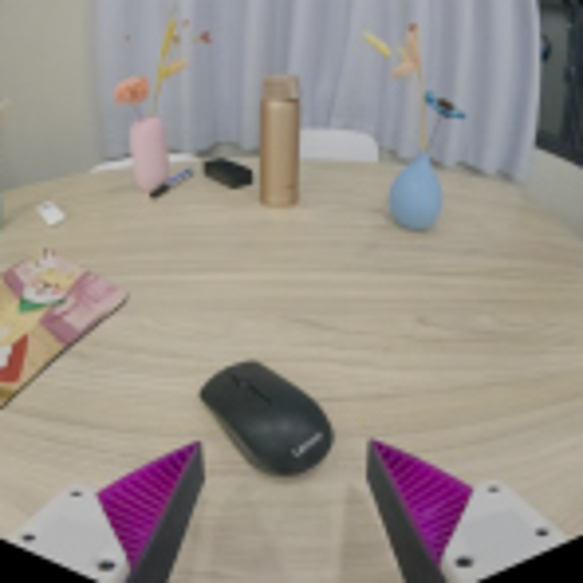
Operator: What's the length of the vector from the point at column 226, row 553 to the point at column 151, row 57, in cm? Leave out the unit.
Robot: 129.5
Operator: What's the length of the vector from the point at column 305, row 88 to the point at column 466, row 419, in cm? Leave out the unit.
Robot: 112.2
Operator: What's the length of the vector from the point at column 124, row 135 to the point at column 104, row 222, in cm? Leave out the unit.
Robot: 75.7
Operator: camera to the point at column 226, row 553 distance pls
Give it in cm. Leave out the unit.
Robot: 16.3
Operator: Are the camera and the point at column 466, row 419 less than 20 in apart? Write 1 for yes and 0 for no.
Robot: 1
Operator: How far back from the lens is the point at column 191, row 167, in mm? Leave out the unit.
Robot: 744
